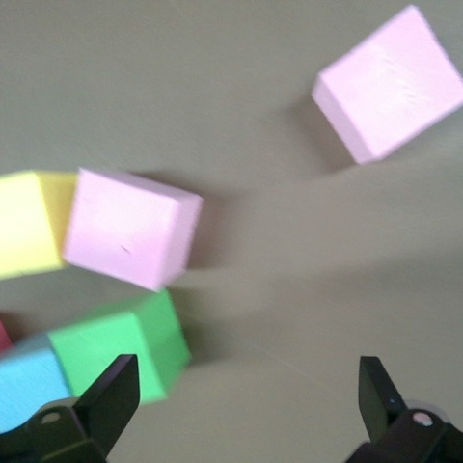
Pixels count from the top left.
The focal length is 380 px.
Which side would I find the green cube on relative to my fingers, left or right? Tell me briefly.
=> Confirmed: left.
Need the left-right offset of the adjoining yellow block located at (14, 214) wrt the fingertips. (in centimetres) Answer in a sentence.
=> I'd say 15.1 centimeters to the left.
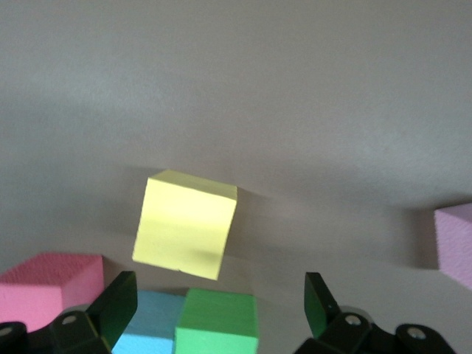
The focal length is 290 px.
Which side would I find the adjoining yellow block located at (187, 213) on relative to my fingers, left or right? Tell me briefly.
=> Confirmed: left.
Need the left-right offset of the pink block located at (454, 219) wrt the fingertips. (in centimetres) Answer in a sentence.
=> I'd say 19.0 centimeters to the right.
